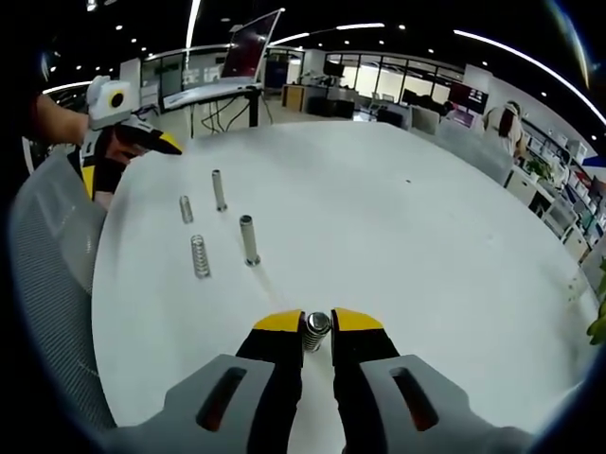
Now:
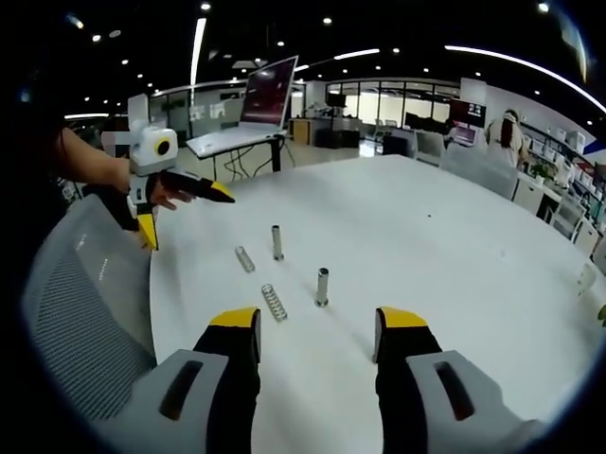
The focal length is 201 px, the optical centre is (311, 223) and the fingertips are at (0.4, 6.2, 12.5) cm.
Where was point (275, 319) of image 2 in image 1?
[196, 275]
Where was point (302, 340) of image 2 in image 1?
[220, 302]
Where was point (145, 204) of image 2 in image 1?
[91, 157]
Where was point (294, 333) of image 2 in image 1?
[215, 293]
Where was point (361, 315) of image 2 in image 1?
[297, 282]
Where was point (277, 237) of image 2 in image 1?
[219, 184]
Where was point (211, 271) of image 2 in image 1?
[154, 223]
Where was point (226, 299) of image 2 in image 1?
[160, 252]
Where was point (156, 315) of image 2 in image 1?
[97, 268]
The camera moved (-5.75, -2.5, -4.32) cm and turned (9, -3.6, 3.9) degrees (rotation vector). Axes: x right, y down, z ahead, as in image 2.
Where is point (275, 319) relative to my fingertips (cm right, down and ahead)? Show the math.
Match in image 1: (196, 275)
Lens distortion: too large to triangulate
Estimated depth ≈ 21.6 cm
Right of the camera ≈ -4.2 cm
Down from the camera ≈ 11.4 cm
Offset = (right, down, depth) − fingertips = (-4.2, 11.4, 21.6) − (0.4, 6.2, 12.5) = (-4.6, 5.2, 9.1) cm
Between the fingers? no
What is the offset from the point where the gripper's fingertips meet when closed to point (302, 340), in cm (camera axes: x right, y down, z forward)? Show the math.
Match in image 1: (220, 302)
Lens distortion: too large to triangulate
Estimated depth ≈ 19.3 cm
Right of the camera ≈ -0.9 cm
Down from the camera ≈ 12.8 cm
Offset = (right, down, depth) − fingertips = (-0.9, 12.8, 19.3) − (0.4, 6.2, 12.5) = (-1.3, 6.6, 6.8) cm
Between the fingers? no
